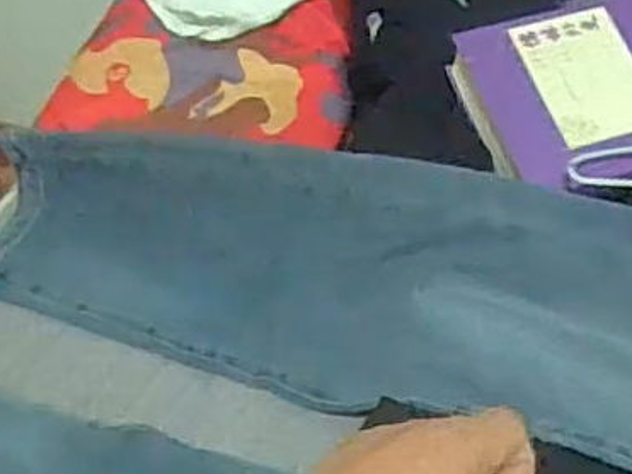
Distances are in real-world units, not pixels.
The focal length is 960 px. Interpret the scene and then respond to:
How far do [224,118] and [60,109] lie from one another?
118 millimetres

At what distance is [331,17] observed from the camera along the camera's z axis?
74.7cm

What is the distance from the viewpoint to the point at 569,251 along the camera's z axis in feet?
1.914

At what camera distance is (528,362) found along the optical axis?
22.39 inches

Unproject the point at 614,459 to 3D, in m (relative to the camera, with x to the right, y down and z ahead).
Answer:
(0.151, 0.113, 0.488)

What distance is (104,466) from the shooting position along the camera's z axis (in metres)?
0.529

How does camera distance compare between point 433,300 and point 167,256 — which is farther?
point 167,256

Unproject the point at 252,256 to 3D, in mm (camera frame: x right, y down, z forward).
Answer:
(-43, 13, 655)

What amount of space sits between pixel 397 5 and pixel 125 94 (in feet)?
0.758

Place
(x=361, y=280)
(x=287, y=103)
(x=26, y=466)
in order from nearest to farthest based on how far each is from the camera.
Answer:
1. (x=26, y=466)
2. (x=361, y=280)
3. (x=287, y=103)

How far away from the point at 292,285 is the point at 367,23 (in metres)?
0.239

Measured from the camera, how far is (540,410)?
1.808ft

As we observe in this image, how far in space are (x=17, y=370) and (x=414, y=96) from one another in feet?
1.080

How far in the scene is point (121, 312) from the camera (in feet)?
2.163

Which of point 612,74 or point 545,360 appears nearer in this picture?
point 545,360

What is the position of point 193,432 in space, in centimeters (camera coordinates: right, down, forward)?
(-7.3, 11.6, 57.9)

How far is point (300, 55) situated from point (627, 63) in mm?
235

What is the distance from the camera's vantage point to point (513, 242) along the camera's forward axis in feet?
1.951

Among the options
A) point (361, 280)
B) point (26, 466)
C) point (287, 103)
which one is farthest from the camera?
point (287, 103)

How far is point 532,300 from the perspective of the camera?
580 millimetres

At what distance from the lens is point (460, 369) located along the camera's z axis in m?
0.572

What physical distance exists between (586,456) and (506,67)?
0.914 ft

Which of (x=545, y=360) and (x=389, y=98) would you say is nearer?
(x=545, y=360)
